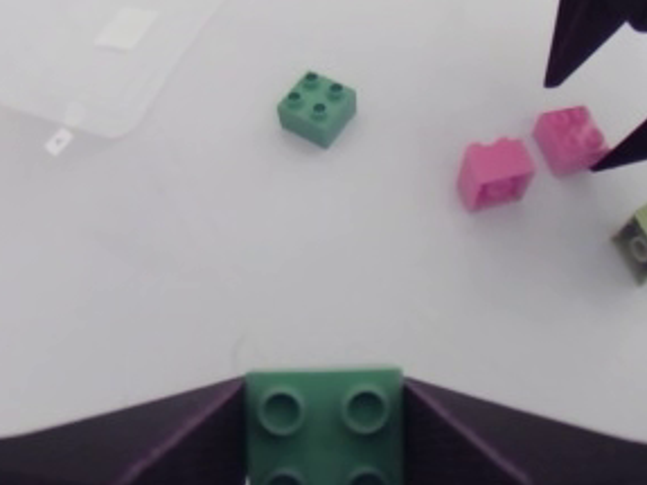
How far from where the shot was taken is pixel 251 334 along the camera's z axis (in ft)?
0.783

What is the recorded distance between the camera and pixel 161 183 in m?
0.277

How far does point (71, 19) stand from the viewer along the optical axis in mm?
350

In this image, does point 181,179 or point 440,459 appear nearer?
point 440,459

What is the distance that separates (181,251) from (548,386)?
0.640 ft

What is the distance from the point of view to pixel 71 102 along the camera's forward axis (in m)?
0.310

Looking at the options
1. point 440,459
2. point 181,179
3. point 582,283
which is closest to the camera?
point 440,459

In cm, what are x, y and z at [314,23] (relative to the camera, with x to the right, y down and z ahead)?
(-0.6, -14.5, 31.8)

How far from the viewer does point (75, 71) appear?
1.057 ft

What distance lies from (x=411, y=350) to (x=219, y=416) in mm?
163

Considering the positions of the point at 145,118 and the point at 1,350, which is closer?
the point at 1,350

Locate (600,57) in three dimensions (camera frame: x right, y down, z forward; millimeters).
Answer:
(187, -126, 294)

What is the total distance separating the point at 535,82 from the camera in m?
0.287

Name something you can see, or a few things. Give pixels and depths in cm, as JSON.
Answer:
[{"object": "green brick", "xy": [325, 443], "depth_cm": 9.4}]

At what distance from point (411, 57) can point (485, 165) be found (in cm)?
10.8

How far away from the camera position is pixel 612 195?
25.3 cm

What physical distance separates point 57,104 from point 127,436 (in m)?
0.321

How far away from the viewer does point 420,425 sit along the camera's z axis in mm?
85
